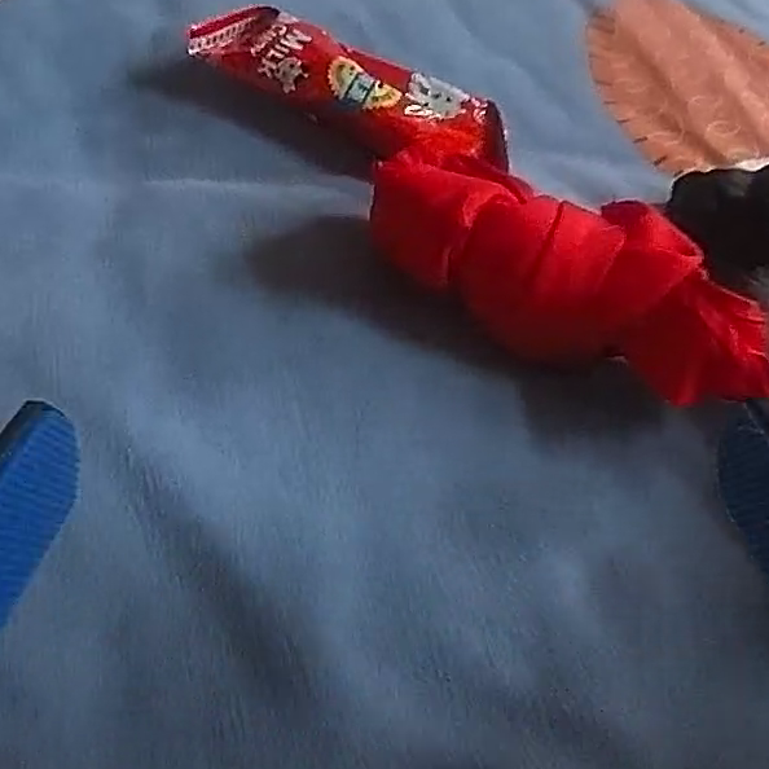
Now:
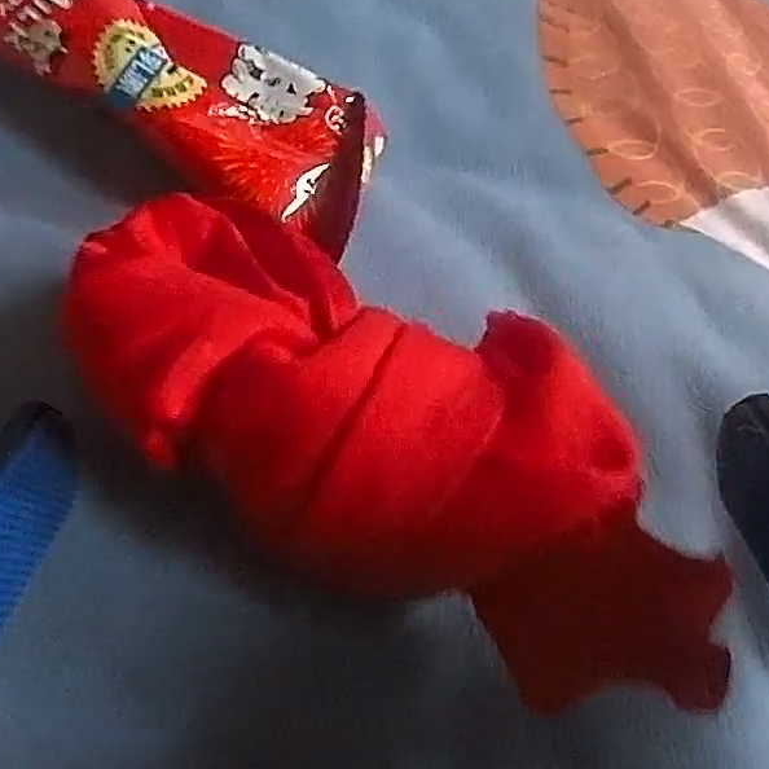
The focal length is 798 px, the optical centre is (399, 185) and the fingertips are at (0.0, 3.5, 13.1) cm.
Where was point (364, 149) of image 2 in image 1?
[501, 133]
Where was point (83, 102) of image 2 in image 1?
[312, 113]
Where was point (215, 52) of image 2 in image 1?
[398, 77]
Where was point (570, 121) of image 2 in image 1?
[621, 121]
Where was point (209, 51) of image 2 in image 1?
[394, 76]
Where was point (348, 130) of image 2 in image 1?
[488, 122]
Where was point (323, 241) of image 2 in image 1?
[500, 170]
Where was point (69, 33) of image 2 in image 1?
[307, 64]
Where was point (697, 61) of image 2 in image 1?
[703, 78]
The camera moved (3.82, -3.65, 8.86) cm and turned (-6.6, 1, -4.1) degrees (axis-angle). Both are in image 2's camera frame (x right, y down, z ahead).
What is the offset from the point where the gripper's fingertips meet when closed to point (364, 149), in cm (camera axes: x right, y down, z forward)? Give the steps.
In image 1: (501, 133)
Lens distortion: small
With the camera's turn undone = (501, 133) rotated by (6.6, -1, 4.1) degrees = (495, 47)
Parallax in x = 495 − 364 = 131 px
Pixels from centre = 495 − 399 = 96 px
Depth = (focal length × move right − pixels from centre × move ahead) ÷ parallax = (798 × 3.82 − 96 × 8.86) ÷ 131 = (3048.36 − 850.56) ÷ 131 = 2197.8 ÷ 131 = 16.8 cm
Right of the camera = (x − centre x) × depth ÷ focal length = (364 − 399) × 16.8 ÷ 798 = -0.7 cm
Down from the camera = (y − centre y) × depth ÷ focal length = (149 − 185) × 16.8 ÷ 798 = -0.8 cm
Offset = (right, down, depth) − fingertips = (-0.7, -0.8, 16.8) − (0.0, 3.5, 13.1) = (-0.7, -4.3, 3.7) cm
Would the fingertips close on that exact spot? no
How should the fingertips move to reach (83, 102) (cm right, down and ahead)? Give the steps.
In image 1: (312, 113)
Lens distortion: too large to triangulate
Estimated depth ≈ 15.5 cm
Right of the camera ≈ -6.5 cm
Down from the camera ≈ -1.7 cm
Offset = (right, down, depth) − fingertips = (-6.5, -1.7, 15.5) − (0.0, 3.5, 13.1) = (-6.5, -5.2, 2.4) cm
Would the fingertips close on that exact spot? no
